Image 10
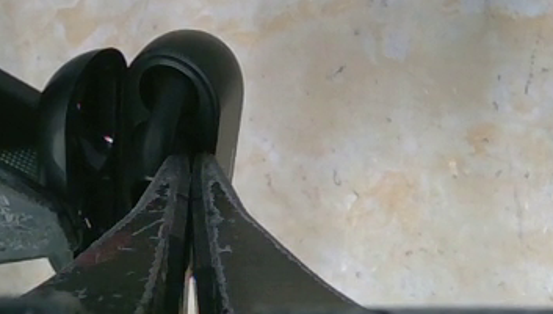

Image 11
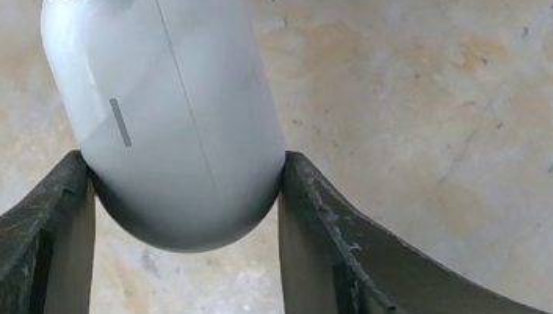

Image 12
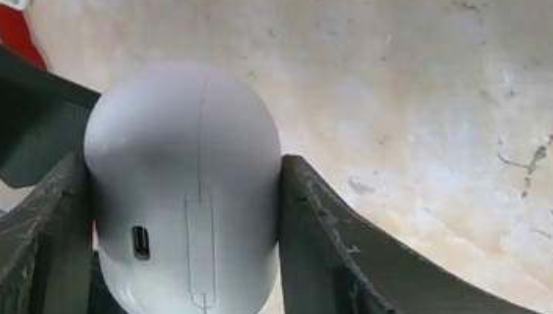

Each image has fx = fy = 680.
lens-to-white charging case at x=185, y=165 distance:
0.124 metres
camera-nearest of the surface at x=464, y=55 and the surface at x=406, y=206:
the surface at x=464, y=55
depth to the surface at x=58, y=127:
0.189 metres
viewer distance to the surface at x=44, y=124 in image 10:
0.137 metres
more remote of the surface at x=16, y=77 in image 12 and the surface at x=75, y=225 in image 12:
the surface at x=16, y=77 in image 12
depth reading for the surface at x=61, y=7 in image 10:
0.431 metres
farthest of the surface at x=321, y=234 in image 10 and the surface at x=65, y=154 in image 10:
the surface at x=321, y=234 in image 10
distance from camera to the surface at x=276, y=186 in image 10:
0.358 metres
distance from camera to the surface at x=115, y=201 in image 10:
0.154 metres
